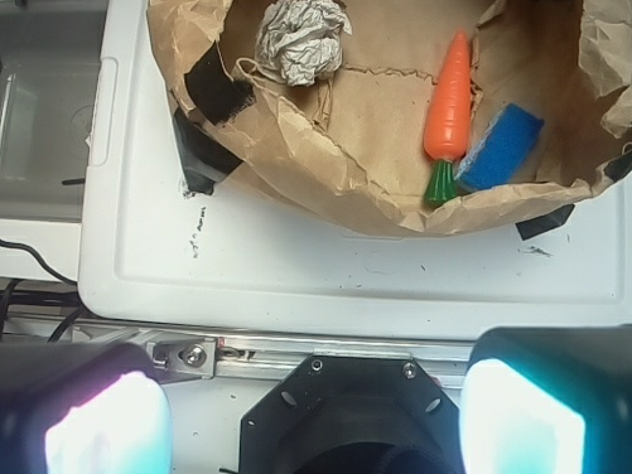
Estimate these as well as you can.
the white paper camera depth (inches) ... 10
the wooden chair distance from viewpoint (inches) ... wooden chair not visible
the surface at (187, 323) z distance from camera (inches) ... 11
measured depth of the surface at (57, 117) (inches) ... 14
bag position in the image ... (293, 159)
